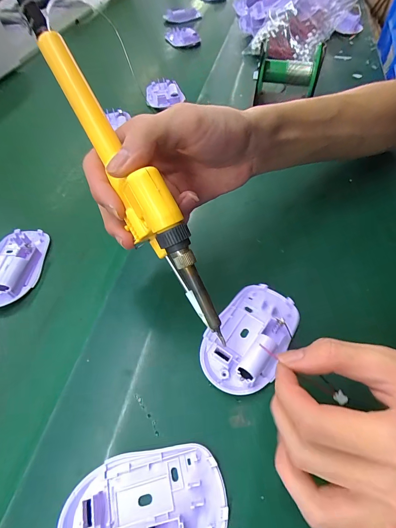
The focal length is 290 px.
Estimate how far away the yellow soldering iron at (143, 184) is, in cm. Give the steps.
Edges: (49, 31), (224, 345)
Physical size across the line of sight ~ 21.6 cm
Size in the image = sqrt((224 - 49)**2 + (345 - 31)**2) = 359 px
Distance = focal length * physical size / size in the image = 290 * 21.6 / 359 = 17.4 cm
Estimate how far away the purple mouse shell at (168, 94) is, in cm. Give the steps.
Edges: (145, 98), (185, 98)
Physical size across the line of sight ~ 6.8 cm
Size in the image = 185 - 145 = 40 px
Distance = focal length * physical size / size in the image = 290 * 6.8 / 40 = 49.3 cm
